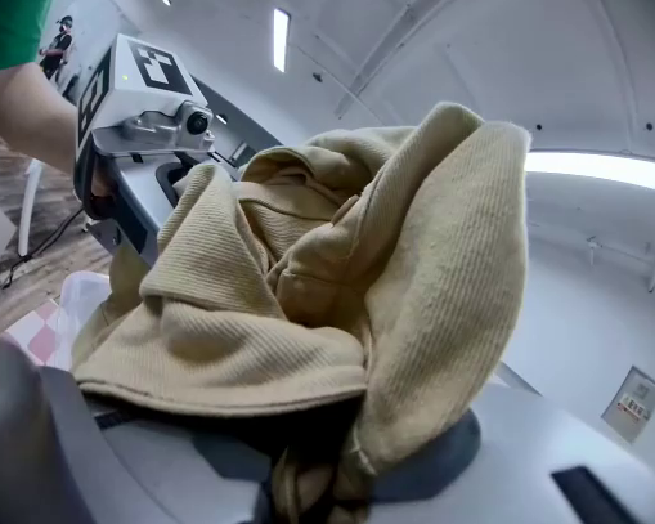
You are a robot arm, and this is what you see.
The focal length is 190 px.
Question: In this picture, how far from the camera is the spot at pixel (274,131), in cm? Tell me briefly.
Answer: About 351 cm from the camera.

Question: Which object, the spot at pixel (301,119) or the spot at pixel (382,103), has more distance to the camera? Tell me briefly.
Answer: It would be the spot at pixel (301,119).

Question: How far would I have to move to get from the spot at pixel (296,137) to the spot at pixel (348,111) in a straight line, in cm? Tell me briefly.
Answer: Somewhere around 116 cm.

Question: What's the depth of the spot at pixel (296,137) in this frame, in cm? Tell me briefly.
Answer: Depth: 362 cm.

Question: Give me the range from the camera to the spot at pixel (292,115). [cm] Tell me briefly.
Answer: 344 cm.

